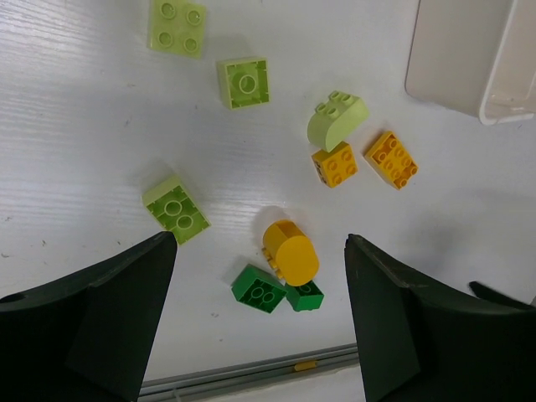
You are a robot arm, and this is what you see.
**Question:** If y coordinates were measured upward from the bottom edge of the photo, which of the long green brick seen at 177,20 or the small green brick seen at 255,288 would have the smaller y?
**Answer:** the small green brick

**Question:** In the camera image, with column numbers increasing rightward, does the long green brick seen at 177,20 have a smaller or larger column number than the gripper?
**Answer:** smaller

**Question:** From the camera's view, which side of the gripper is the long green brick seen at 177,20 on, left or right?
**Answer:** left

